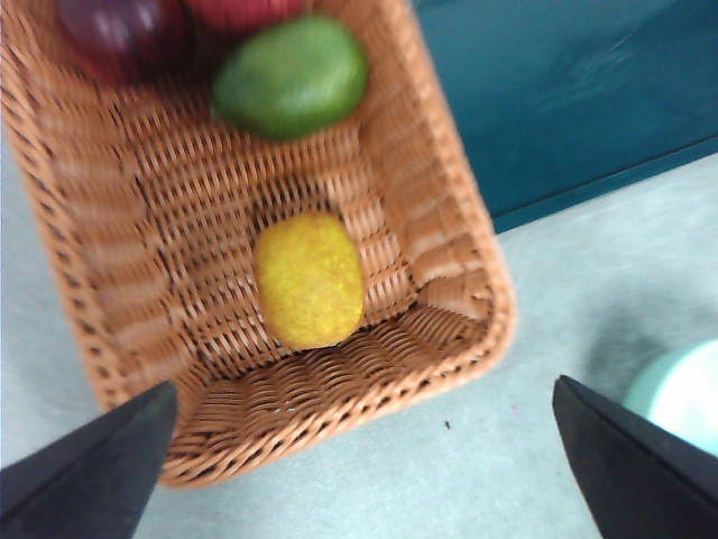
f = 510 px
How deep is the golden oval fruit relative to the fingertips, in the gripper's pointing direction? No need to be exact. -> 12 centimeters
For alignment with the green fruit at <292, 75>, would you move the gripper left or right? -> Left
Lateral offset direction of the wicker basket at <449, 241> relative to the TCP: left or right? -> Right
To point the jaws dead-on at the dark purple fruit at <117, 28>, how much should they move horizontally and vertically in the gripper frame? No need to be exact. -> Left: 12 centimeters; up: 9 centimeters
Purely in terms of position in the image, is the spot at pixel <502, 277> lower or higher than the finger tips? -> Higher
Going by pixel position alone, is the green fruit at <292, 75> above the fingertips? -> Yes
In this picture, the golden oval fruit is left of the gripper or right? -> Left
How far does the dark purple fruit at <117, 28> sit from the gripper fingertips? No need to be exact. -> 22 centimeters
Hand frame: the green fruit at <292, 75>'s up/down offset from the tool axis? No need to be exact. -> Up: 7 centimeters
